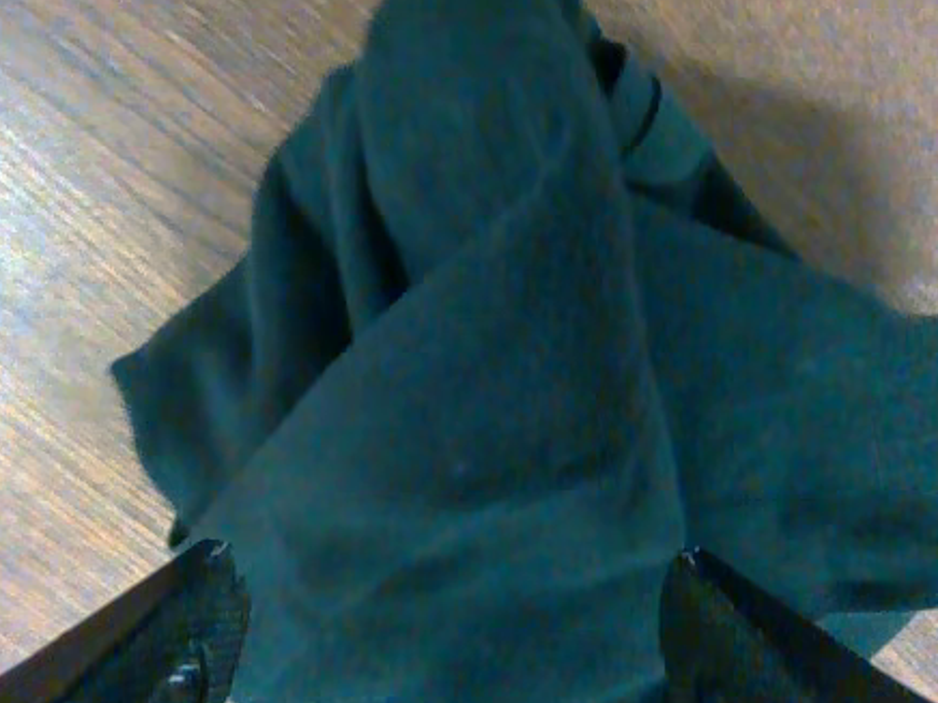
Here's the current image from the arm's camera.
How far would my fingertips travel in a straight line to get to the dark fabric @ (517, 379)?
3.0 cm
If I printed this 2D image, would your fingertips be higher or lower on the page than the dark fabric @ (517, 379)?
lower
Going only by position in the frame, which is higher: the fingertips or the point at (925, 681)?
the fingertips
